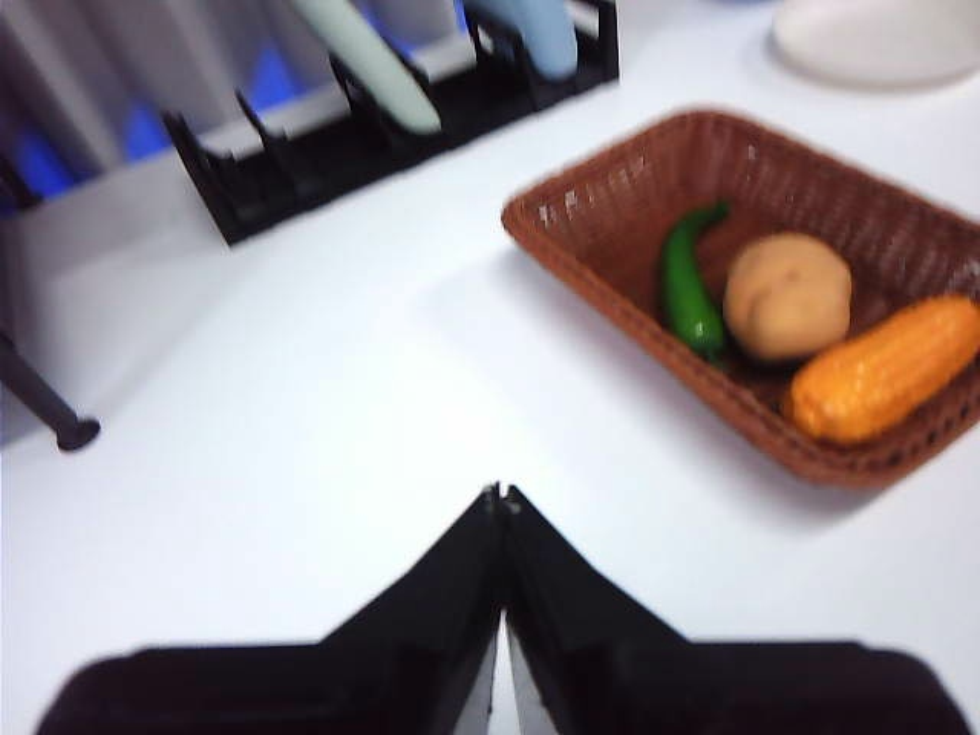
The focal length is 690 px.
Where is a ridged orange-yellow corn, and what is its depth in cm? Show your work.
Position in the image: (868, 382)
Edge pixels: (867, 333), (910, 412)
Span in the image = sqrt((910 - 867)**2 + (412 - 333)**2) = 90 px
Real span ~ 4.4 cm
Depth = focal length * real span / span in the image = 690 * 4.4 / 90 = 33.7 cm
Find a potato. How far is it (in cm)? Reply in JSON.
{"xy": [787, 291], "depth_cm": 36.9}
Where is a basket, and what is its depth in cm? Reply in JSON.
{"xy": [597, 221], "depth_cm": 49.7}
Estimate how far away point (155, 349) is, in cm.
50.8
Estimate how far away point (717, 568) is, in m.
0.34
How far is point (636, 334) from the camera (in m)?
0.38
